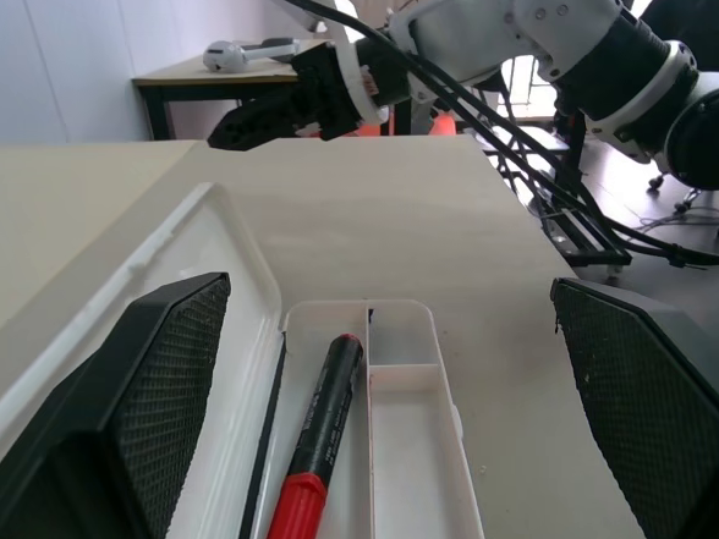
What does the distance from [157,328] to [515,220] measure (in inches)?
16.25

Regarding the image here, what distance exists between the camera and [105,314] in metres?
0.153

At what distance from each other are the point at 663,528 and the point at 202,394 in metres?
0.074

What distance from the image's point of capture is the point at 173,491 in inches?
2.84

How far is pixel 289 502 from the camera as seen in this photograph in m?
0.177

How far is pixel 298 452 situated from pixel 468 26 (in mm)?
245

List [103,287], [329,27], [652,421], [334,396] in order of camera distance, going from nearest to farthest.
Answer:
1. [652,421]
2. [103,287]
3. [334,396]
4. [329,27]

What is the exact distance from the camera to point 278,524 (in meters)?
0.172

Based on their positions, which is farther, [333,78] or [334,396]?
[333,78]

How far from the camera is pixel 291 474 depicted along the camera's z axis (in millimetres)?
187

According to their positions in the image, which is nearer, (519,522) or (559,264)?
(519,522)

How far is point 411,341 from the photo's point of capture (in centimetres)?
28.3

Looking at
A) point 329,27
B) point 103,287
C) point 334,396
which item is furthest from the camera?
point 329,27

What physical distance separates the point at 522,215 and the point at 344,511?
0.339 metres

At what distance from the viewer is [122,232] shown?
0.445 metres

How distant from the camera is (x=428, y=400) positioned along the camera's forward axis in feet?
0.789

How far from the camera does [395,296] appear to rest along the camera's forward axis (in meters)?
0.328

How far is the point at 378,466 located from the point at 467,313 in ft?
0.427

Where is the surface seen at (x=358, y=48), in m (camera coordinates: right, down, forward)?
(0.000, -0.133, 0.286)

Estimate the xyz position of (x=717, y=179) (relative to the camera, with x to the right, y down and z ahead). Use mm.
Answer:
(207, -53, 274)

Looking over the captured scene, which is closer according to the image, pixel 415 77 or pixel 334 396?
pixel 334 396

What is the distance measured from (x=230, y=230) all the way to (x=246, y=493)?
135mm

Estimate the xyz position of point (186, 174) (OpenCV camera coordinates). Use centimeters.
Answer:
(-21.3, -11.7, 58.8)
